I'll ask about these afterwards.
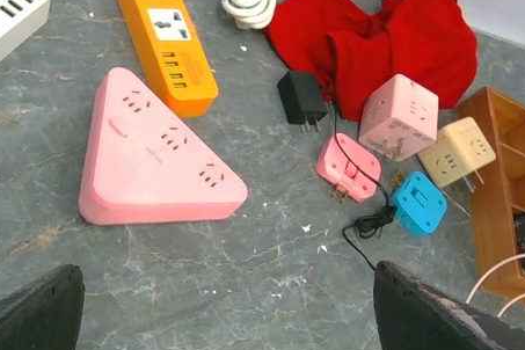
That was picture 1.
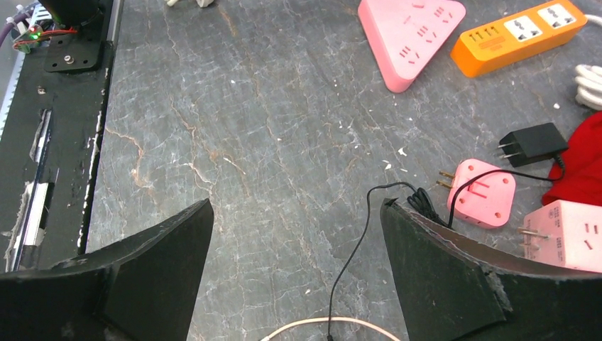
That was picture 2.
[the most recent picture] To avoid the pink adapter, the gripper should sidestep left.
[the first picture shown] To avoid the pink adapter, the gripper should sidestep right.
